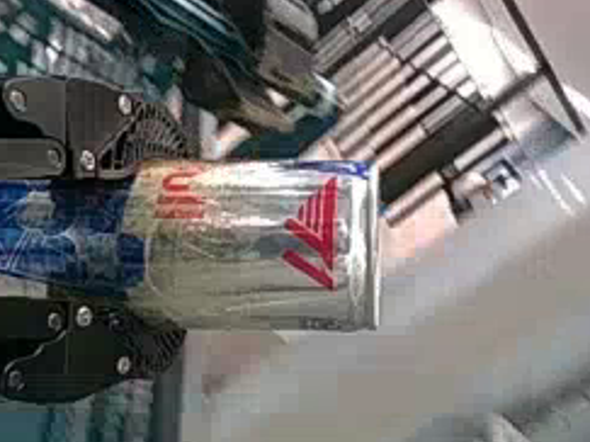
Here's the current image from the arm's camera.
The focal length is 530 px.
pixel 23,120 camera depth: 12.2 centimeters
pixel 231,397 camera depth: 26.7 centimeters
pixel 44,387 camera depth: 12.5 centimeters
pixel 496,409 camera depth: 24.4 centimeters
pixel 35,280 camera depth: 14.7 centimeters
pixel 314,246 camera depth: 13.6 centimeters
